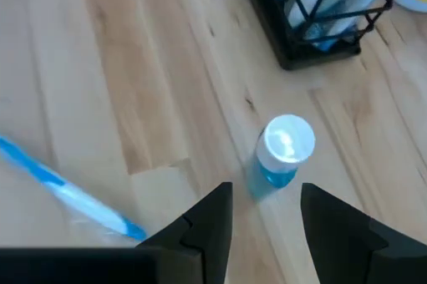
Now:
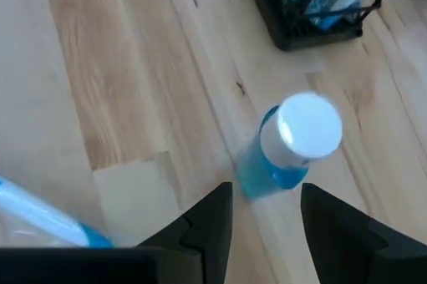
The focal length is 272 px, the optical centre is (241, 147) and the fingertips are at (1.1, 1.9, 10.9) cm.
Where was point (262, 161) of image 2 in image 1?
[259, 166]
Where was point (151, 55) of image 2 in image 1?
[175, 80]
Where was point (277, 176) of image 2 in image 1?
[271, 179]
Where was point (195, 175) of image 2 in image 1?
[212, 179]
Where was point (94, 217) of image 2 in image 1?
[131, 212]
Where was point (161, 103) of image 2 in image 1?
[183, 119]
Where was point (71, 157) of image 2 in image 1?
[113, 164]
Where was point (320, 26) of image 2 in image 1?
[320, 48]
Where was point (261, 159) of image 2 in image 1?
[258, 165]
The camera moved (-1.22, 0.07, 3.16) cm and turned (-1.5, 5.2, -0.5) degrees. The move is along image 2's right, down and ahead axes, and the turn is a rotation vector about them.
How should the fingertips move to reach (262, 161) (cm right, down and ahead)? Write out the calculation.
Same point in image 1: (259, 166)
Lens distortion: small
Without the rotation = (259, 166) rotated by (1.5, -5.2, 0.5) degrees = (234, 159)
Shift in x = 234 - 262 = -28 px
Pixels from centre = 234 - 241 = -7 px
Depth = (focal length * move right - pixels from centre * move ahead) / shift = (272 * (-1.22) - (-7) * 3.16) / (-28) = (-331.84 - (-22.12)) / (-28) = -309.72 / (-28) = 11.1 cm
Right of the camera = (x - centre x) * depth / focal length = (262 - 241) * 11.1 / 272 = 0.9 cm
Down from the camera = (y - centre y) * depth / focal length = (161 - 147) * 11.1 / 272 = 0.6 cm
From the fingertips = (right, down, depth) - fingertips = (0.9, 0.6, 11.1) - (1.1, 1.9, 10.9) = (-0.2, -1.3, 0.2) cm
Would the fingertips close on that exact spot? maybe
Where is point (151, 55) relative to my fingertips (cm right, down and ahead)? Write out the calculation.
Same point in image 1: (175, 80)
Lens distortion: small
Without the rotation = (175, 80) rotated by (1.5, -5.2, 0.5) degrees = (148, 70)
Shift in y = 70 - 55 = 15 px
Pixels from centre = 70 - 147 = -77 px
Depth = (focal length * move down - pixels from centre * move ahead) / shift = (272 * 0.07 - (-77) * 3.16) / 15 = (19.04 - (-243.32)) / 15 = 262.36 / 15 = 17.5 cm
Right of the camera = (x - centre x) * depth / focal length = (151 - 241) * 17.5 / 272 = -5.8 cm
Down from the camera = (y - centre y) * depth / focal length = (55 - 147) * 17.5 / 272 = -5.9 cm
From the fingertips = (right, down, depth) - fingertips = (-5.8, -5.9, 17.5) - (1.1, 1.9, 10.9) = (-6.9, -7.8, 6.6) cm
Would the fingertips close on that exact spot? no
